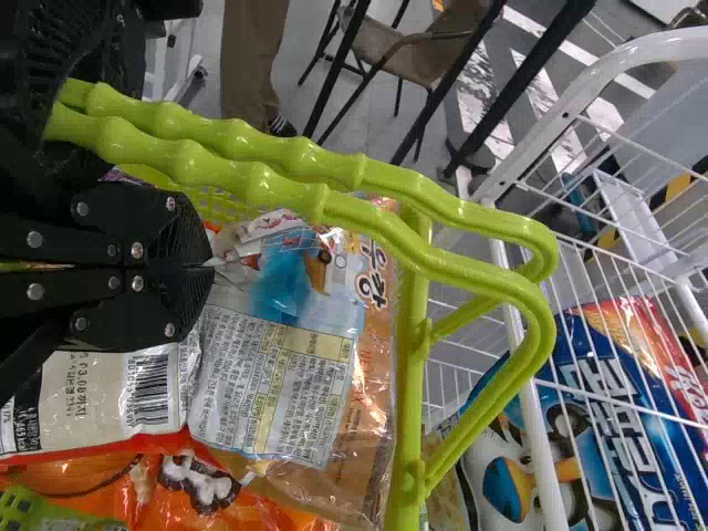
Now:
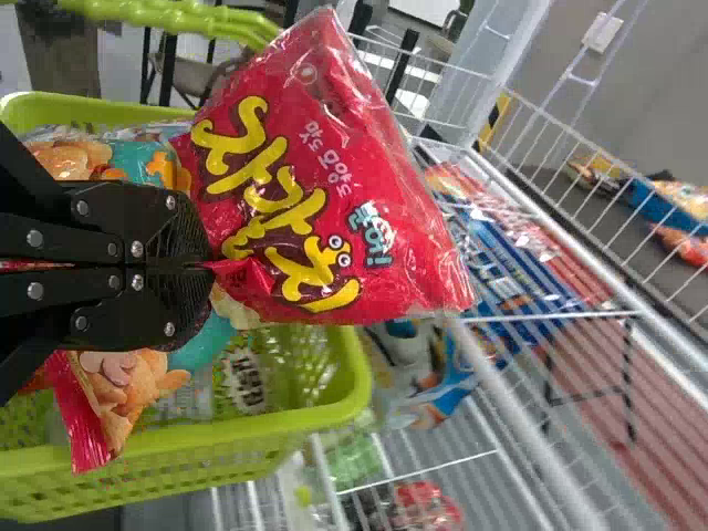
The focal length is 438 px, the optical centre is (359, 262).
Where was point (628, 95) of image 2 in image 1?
out of view
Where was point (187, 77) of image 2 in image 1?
[367, 41]
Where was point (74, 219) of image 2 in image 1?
on the gripper
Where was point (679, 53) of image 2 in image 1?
out of view
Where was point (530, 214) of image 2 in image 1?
out of view
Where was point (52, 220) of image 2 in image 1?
on the gripper
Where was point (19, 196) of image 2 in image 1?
on the gripper
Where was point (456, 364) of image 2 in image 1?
out of view
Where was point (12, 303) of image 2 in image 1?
on the gripper
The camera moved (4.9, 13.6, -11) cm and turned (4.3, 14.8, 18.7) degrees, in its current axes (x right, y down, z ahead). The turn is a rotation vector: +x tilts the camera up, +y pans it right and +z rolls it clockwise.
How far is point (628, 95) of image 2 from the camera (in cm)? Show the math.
In image 1: out of view, so can't triangulate
Depth by eye ~ 156.0 cm
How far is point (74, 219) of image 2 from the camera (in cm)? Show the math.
In image 1: it moves with the camera, so can't triangulate
Depth by eye ~ 10.7 cm
